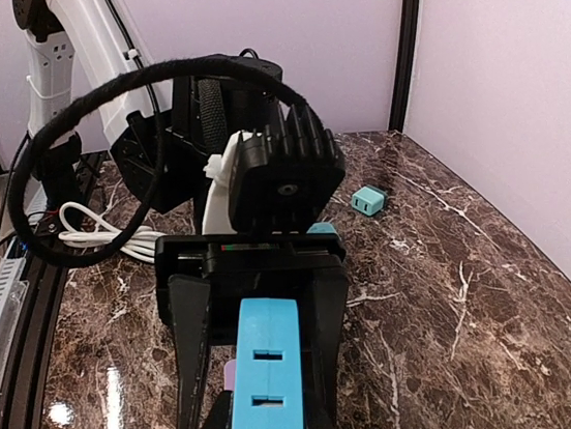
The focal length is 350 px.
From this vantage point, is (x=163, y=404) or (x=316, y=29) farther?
(x=316, y=29)

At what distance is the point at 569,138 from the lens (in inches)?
16.83

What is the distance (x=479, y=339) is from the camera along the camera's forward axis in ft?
1.142

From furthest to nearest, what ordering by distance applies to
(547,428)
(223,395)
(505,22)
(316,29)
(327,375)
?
1. (316,29)
2. (505,22)
3. (547,428)
4. (327,375)
5. (223,395)

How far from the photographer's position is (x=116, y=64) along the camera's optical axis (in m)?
0.241

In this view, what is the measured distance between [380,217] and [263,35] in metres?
0.460

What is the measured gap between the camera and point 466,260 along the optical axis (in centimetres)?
46.0

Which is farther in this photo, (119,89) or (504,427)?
(504,427)

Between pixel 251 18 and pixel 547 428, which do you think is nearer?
pixel 547 428

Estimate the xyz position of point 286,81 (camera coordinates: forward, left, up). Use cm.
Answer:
(77.1, -0.3, 30.3)

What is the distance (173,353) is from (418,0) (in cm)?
87.1

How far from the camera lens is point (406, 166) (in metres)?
0.688

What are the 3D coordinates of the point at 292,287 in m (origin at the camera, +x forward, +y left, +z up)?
(0.176, -0.004, -0.037)

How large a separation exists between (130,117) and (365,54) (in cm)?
70.1

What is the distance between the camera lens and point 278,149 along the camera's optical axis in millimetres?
111

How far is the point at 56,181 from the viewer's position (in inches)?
19.39

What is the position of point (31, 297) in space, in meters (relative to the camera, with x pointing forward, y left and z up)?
(0.371, 0.330, -0.107)

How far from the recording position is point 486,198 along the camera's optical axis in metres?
0.627

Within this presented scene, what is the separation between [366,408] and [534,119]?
0.527m

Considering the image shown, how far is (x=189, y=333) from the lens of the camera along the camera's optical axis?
14.0 cm

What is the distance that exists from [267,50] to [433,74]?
381 millimetres

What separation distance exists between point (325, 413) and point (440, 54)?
808mm

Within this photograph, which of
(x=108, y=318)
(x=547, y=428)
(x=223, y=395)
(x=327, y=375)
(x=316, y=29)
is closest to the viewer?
(x=223, y=395)
